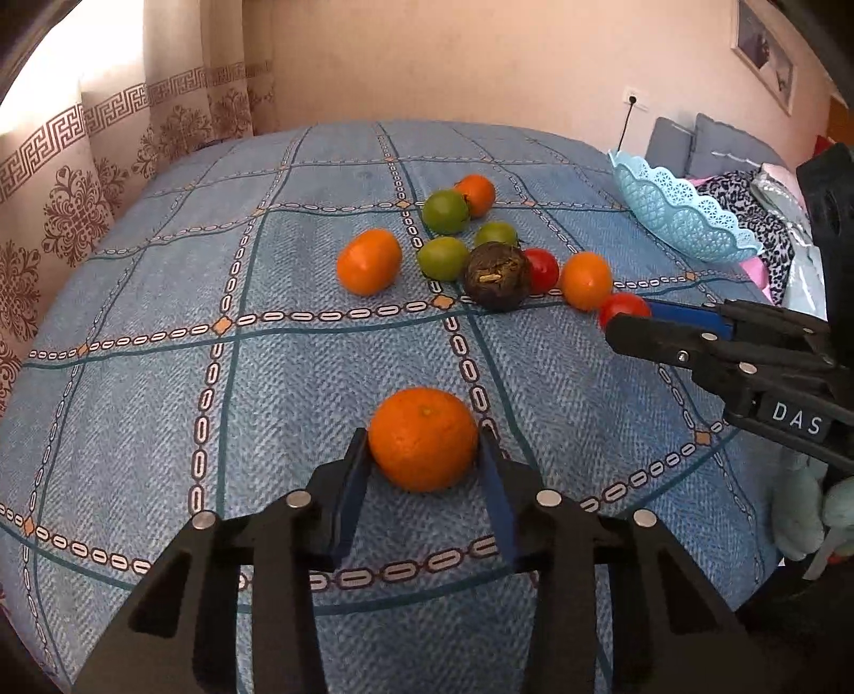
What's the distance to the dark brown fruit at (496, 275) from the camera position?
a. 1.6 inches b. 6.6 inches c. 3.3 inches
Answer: b. 6.6 inches
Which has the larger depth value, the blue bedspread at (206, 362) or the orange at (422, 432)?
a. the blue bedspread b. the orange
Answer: a. the blue bedspread
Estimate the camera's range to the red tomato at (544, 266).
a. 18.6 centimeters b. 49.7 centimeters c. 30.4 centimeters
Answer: a. 18.6 centimeters
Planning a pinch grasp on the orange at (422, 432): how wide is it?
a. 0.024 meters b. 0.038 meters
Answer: b. 0.038 meters
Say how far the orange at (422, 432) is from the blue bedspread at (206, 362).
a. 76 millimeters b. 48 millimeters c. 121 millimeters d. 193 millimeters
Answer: c. 121 millimeters
